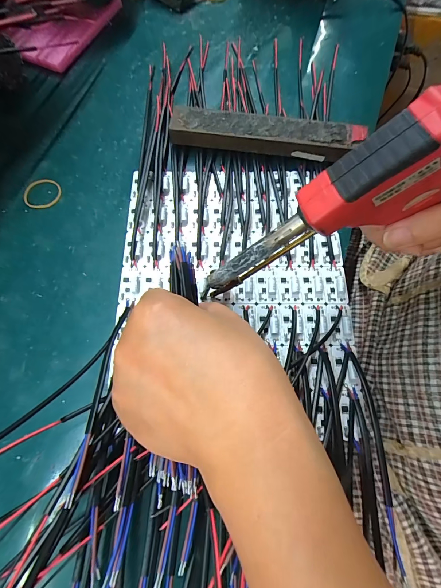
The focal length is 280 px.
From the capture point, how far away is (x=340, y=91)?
1.046ft

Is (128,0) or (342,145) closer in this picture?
(342,145)

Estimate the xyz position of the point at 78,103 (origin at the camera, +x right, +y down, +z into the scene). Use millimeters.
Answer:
(-160, -214, 314)

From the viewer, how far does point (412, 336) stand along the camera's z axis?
0.265 meters

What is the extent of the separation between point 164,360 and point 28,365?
0.524ft

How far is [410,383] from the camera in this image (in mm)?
254

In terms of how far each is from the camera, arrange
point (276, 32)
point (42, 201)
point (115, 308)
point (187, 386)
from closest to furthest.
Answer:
point (187, 386) → point (115, 308) → point (42, 201) → point (276, 32)

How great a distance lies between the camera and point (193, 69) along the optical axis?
0.337 meters

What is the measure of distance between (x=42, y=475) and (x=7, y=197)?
9.82 inches

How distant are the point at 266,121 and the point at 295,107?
6.9cm

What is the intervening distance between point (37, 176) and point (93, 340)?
18.3 centimetres

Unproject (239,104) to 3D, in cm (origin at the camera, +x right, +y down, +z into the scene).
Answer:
(2.2, -21.4, 31.6)

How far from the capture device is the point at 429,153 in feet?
0.430

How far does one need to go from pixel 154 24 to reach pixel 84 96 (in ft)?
0.496

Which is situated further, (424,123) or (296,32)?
(296,32)

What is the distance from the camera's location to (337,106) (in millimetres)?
308

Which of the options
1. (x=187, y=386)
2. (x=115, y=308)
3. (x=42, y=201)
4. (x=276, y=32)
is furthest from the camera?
(x=276, y=32)

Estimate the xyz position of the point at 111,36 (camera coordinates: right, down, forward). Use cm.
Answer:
(-13.8, -32.7, 35.5)

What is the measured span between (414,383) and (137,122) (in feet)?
1.248

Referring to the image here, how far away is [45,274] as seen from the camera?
0.819ft

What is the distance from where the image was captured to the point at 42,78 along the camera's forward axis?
1.083ft

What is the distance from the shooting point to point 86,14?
32.7cm

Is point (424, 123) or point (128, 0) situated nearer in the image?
point (424, 123)
